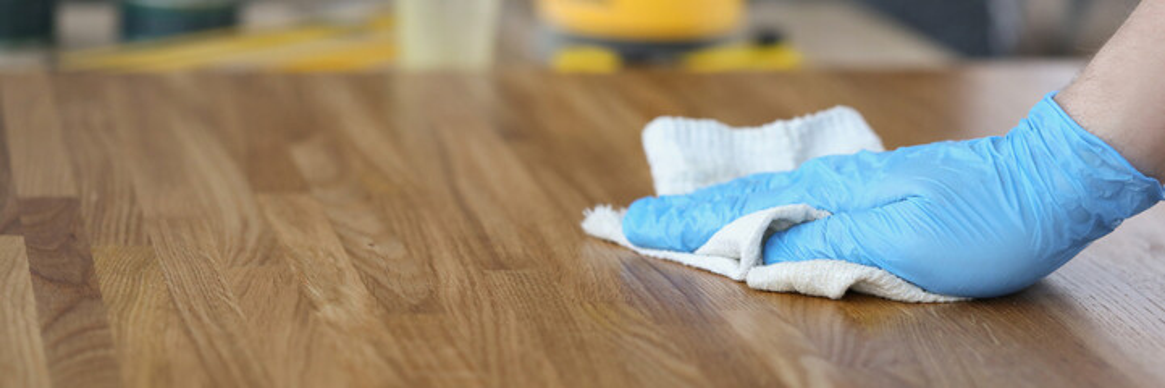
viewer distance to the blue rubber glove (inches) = 31.0
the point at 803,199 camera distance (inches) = 32.4
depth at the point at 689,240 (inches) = 32.9
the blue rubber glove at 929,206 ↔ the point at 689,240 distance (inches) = 4.1
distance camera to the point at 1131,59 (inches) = 30.4
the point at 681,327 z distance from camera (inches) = 30.5
